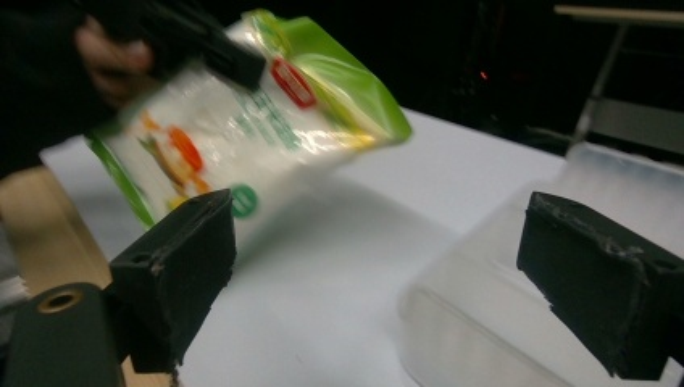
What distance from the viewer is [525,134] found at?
1.859 metres

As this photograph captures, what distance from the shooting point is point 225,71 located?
242mm

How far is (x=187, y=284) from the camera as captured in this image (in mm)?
69

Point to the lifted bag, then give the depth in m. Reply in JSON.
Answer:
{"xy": [242, 128], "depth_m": 0.252}

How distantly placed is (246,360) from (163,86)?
20.2cm

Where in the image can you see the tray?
(484, 321)

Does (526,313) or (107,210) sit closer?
(526,313)

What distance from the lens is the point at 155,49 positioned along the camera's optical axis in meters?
0.230

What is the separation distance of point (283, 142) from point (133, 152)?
0.388 ft

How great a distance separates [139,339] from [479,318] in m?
0.244

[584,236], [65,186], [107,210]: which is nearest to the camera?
[584,236]

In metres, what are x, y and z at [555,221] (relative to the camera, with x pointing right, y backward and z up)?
(0.049, -0.079, -0.006)

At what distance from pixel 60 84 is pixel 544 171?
1.644 feet

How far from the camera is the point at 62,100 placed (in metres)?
0.256

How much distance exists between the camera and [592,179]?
11.61 inches

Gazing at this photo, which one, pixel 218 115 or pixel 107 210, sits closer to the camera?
pixel 218 115

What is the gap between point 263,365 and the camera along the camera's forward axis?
0.755ft

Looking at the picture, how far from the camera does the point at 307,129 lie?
25.5 cm

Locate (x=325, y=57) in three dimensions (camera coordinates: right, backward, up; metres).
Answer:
(-0.012, -0.260, 0.101)
